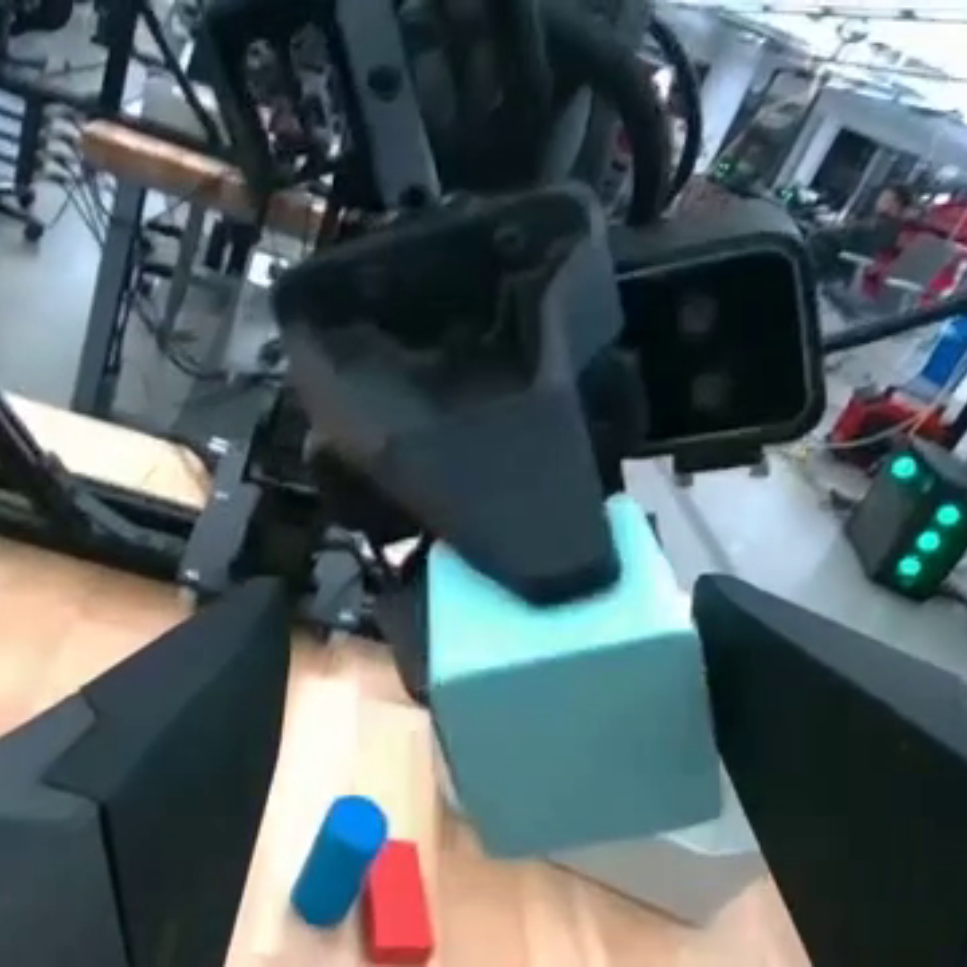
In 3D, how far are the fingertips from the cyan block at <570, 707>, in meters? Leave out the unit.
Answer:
0.018
